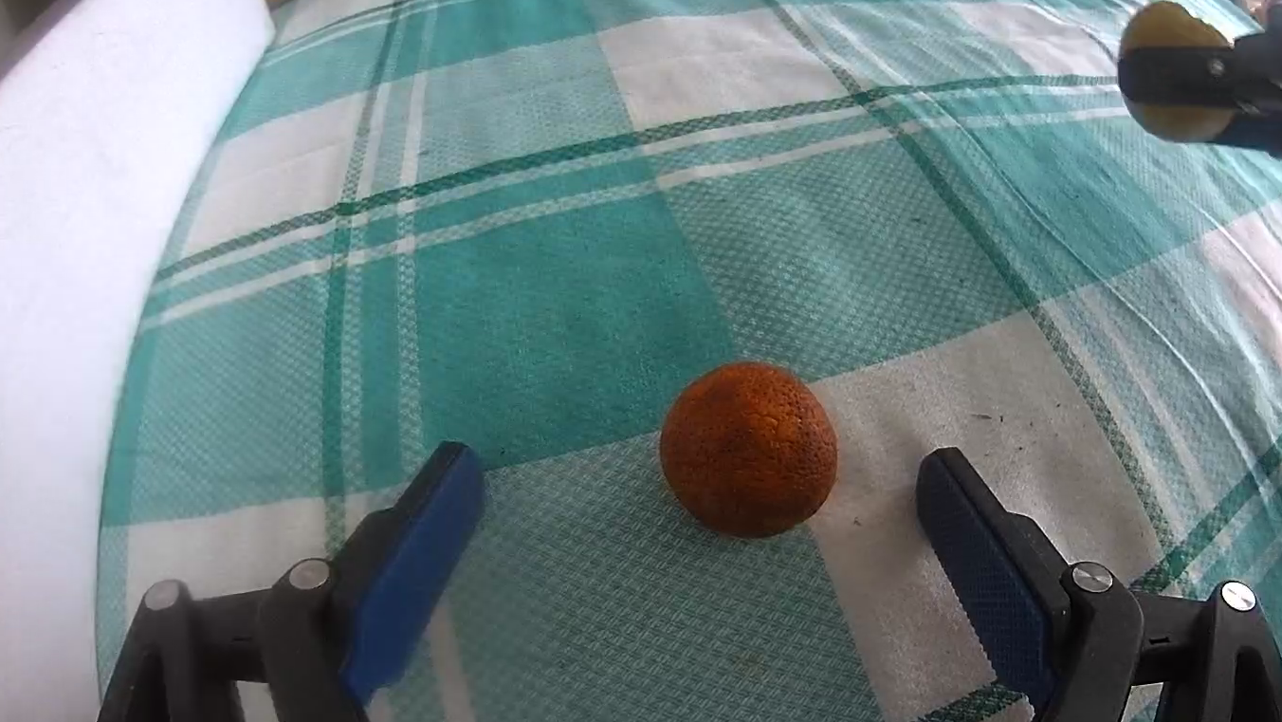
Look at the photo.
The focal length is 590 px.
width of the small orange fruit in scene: 2.9 cm
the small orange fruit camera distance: 9.3 cm
